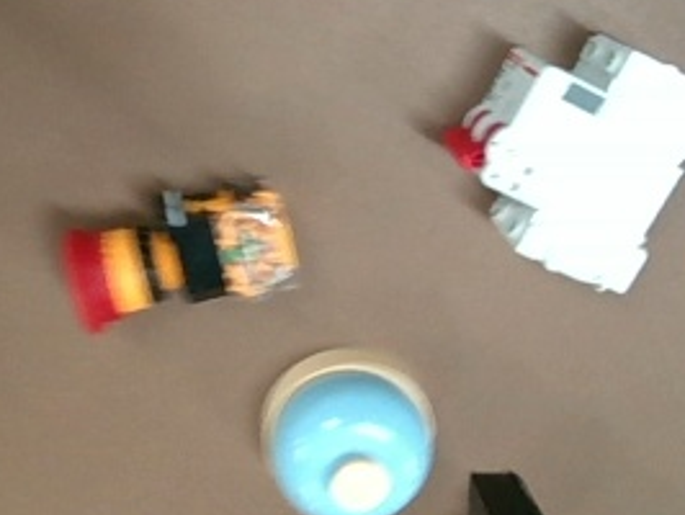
The camera is separated from the point at x=60, y=338 by 14.8 inches.
The point at x=251, y=428 has a depth from the camera of 15.7 inches.
Measured in 3D, the distance from the point at x=19, y=78 to the point at x=487, y=392 is 8.5 inches.
Between the point at x=60, y=338 and the point at x=462, y=171, the distance is 6.4 inches.
Measured in 3D, the distance from the point at x=251, y=428 to the point at x=6, y=446 is 3.8 inches.
From the viewpoint, the point at x=487, y=392 is farther than the point at x=19, y=78 by approximately 2.7 inches.
